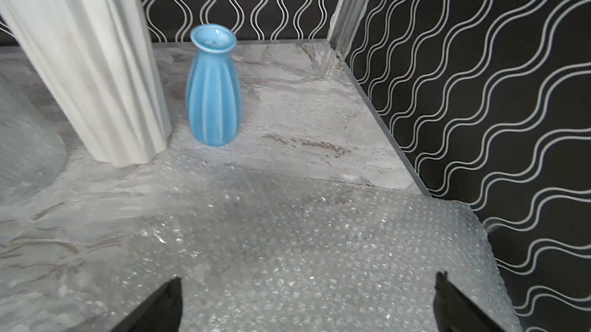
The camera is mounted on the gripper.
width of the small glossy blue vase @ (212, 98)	5.1 centimeters.
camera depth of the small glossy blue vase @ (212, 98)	25.9 centimeters.
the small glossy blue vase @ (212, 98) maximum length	12.2 centimeters.
